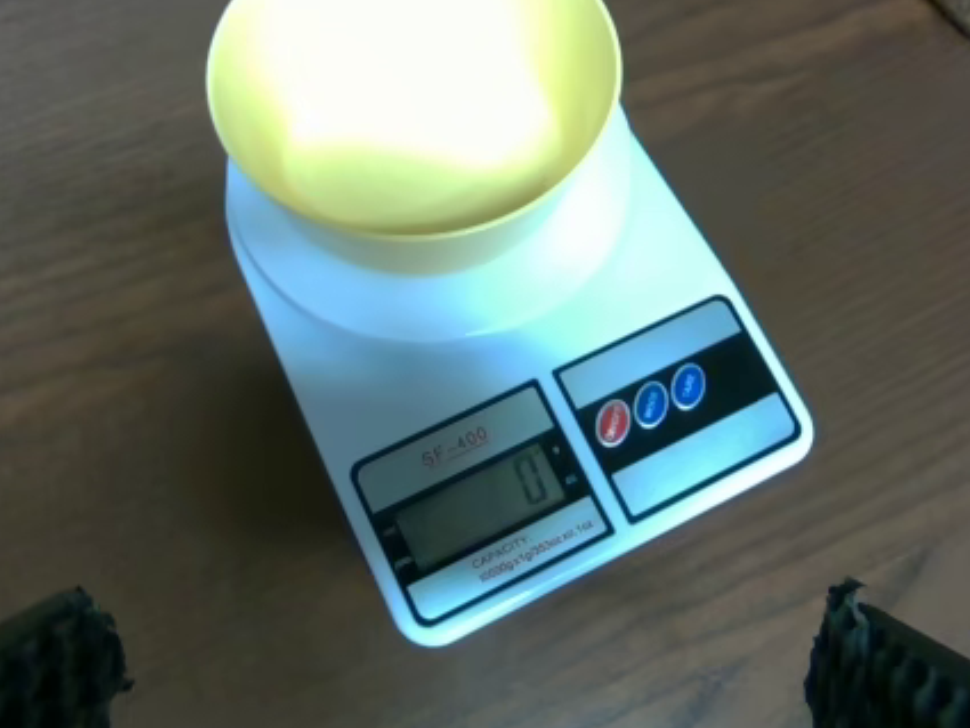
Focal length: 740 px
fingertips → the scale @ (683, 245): 20.1 cm.
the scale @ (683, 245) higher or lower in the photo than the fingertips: Higher.
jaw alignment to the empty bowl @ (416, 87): 1.8 cm left, 5.2 cm up.
